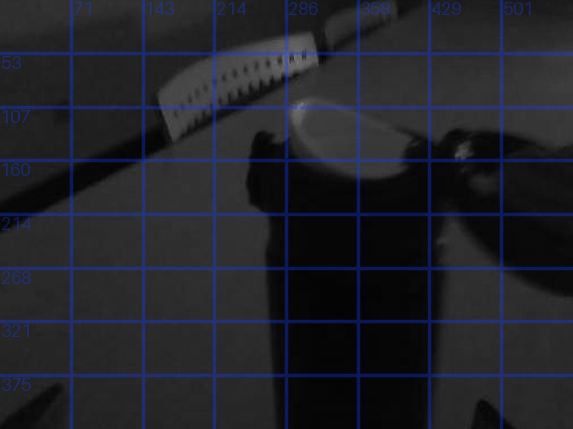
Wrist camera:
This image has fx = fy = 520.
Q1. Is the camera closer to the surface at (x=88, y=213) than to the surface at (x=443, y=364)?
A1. no

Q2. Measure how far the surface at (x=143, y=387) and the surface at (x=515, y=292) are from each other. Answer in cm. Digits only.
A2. 29.4

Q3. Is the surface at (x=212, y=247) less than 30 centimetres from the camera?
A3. no

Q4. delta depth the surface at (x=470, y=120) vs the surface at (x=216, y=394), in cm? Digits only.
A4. 41.8

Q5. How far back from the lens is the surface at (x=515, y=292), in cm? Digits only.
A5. 41.6

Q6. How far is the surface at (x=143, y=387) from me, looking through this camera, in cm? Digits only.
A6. 36.3

